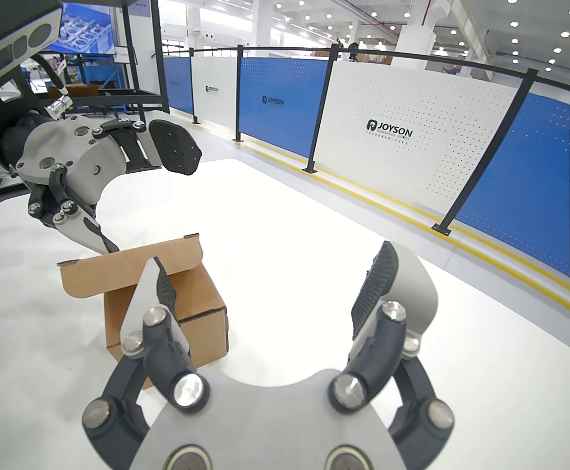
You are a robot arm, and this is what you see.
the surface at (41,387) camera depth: 0.18 m
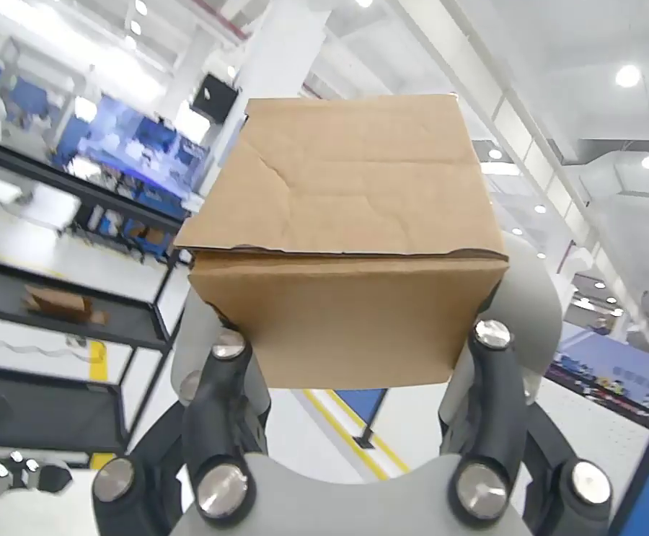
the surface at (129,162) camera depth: 4.06 m
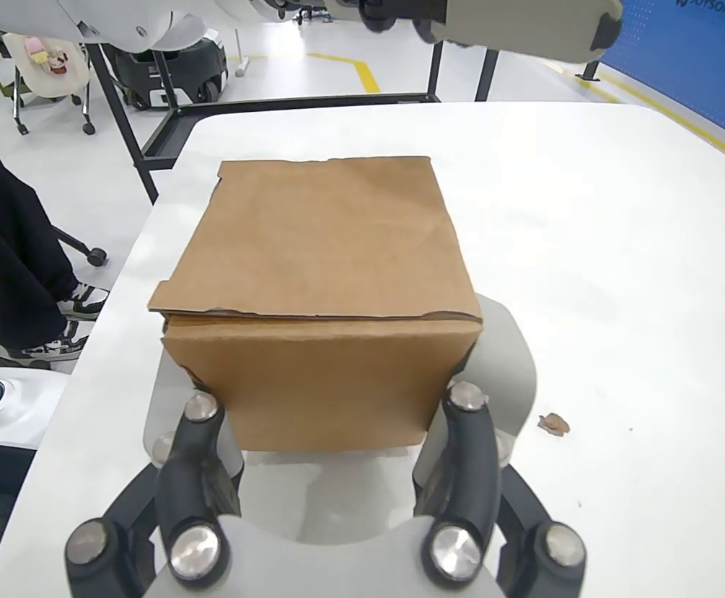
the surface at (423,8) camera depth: 0.11 m
